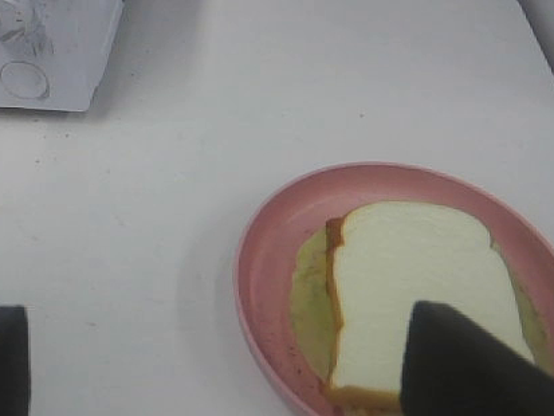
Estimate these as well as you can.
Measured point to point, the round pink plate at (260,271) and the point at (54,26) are 225 millimetres apart.
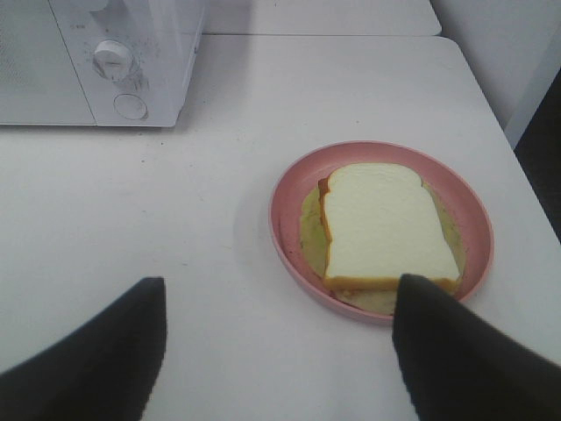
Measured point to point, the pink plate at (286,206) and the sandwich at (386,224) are 108 millimetres apart.
